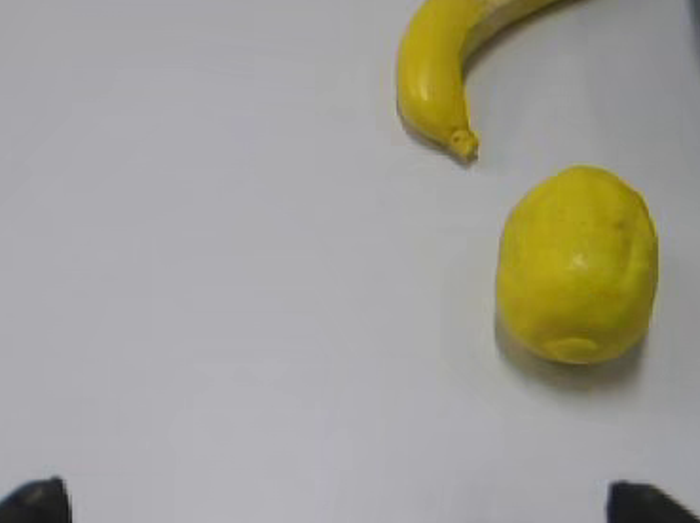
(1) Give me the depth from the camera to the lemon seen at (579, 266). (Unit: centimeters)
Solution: 35.2 centimeters
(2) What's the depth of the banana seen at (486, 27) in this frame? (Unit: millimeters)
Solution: 493 millimeters
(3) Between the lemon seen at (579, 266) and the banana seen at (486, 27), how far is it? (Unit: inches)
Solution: 7.4 inches
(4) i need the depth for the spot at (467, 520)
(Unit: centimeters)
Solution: 36.4 centimeters
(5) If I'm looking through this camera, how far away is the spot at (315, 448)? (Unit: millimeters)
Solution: 386 millimeters
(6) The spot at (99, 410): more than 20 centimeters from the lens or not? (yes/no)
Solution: yes
